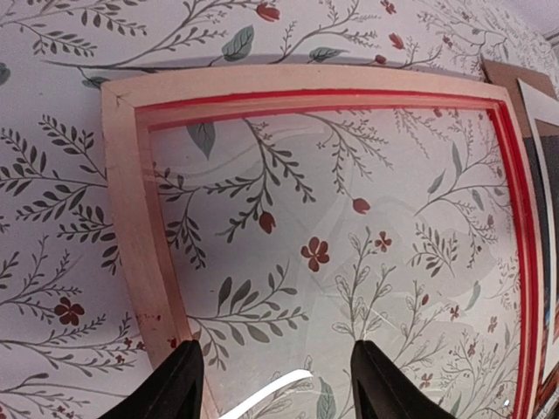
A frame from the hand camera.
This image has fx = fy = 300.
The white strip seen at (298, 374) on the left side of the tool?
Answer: No.
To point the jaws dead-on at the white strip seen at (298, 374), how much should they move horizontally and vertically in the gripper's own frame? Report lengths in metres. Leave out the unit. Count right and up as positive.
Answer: (0.01, -0.06)
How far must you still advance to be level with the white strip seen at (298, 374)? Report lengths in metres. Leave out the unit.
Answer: 0.03
